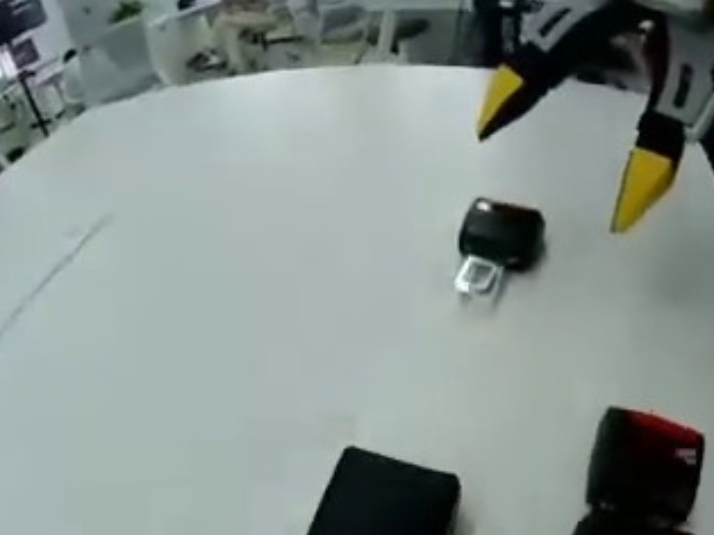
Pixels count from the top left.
> Along the viewing direction, how far away is the surface at (330, 365)?
About 26 cm.
> How far back is the surface at (342, 103) relative to the surface at (396, 394), as seen by the camera?
About 35 cm.
> Does the surface at (660, 215) or the surface at (208, 112) sit farther from the camera?
The surface at (208, 112).
> How far into the scene is the surface at (517, 333), counting from the camera?
About 26 cm.
